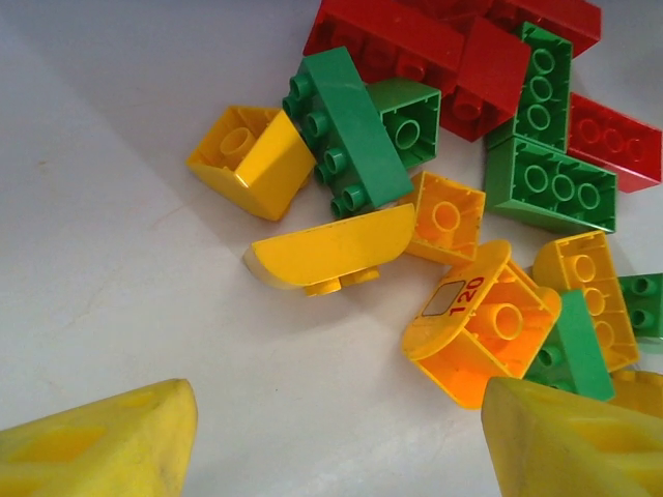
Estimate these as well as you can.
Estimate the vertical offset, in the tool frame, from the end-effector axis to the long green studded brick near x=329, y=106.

5.4cm up.

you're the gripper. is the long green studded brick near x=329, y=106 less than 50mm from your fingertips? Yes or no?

No.

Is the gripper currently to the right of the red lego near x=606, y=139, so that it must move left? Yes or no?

No.

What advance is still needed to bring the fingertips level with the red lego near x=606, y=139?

14.6cm.

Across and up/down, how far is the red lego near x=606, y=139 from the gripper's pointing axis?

14.1cm right and 3.2cm up.

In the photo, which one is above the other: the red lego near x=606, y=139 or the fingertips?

The red lego near x=606, y=139.

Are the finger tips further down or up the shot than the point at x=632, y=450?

Up.

